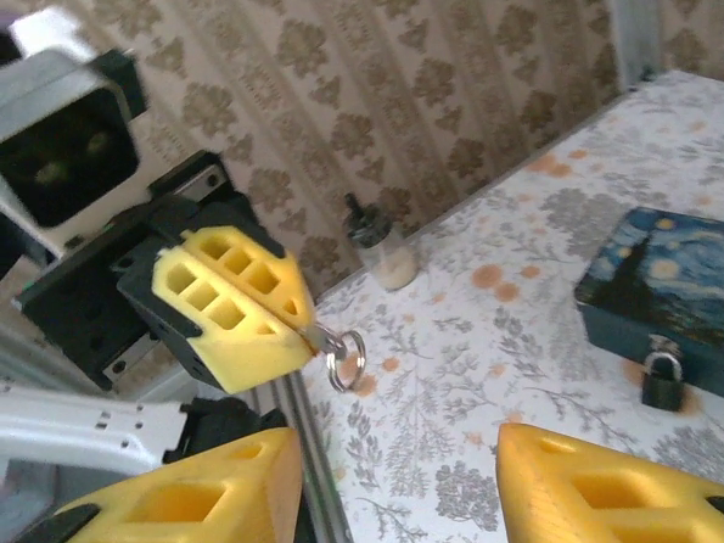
> Give the depth of the blue box at (700,286) relative to the camera.
It's 39.1 centimeters away.
> Tell me which way, left or right, the TCP should go for the blue box at (700,286).
I'd say right.
> Could you work out how far sideways the hand needs to shift to line up with the padlock at (662,382)?
Best guess: 22.9 centimeters right.
> How far should I advance the hand so its fingertips are level with the padlock at (662,382)?
24.9 centimeters from the fingertips.
